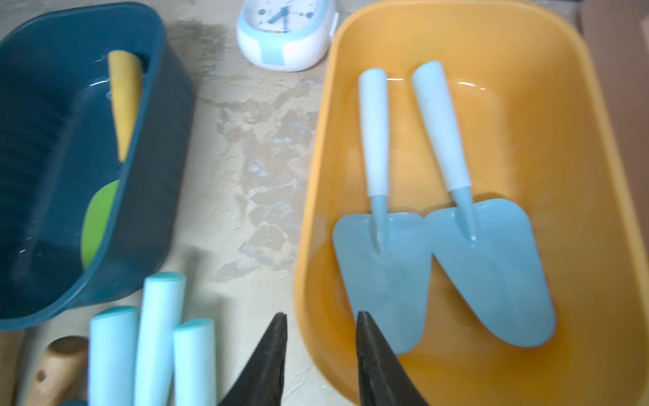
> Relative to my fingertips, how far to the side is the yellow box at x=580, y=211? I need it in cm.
15.2 centimetres to the right
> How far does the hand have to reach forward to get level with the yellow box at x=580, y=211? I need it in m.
About 0.056 metres
